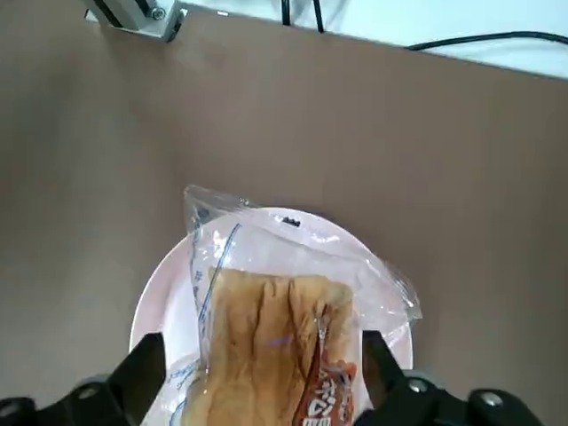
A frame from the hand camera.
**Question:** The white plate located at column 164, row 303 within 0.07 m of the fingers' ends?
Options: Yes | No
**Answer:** No

